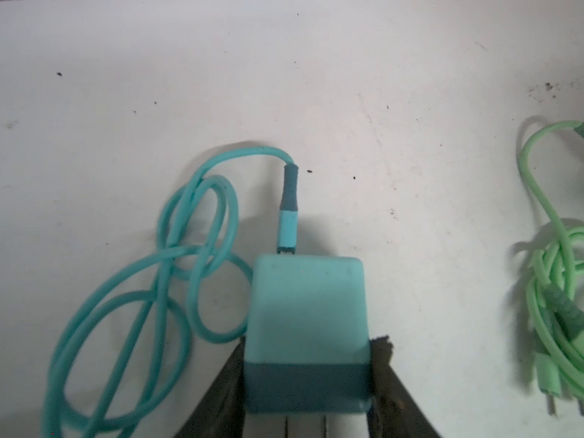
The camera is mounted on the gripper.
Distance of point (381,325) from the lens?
10.6 centimetres from the camera.

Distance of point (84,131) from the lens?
12.1 centimetres from the camera.

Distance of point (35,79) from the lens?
12.8 centimetres from the camera.

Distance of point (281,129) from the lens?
13.1 centimetres from the camera.

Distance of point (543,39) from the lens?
17.7 centimetres from the camera.

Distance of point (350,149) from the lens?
13.1 centimetres from the camera.

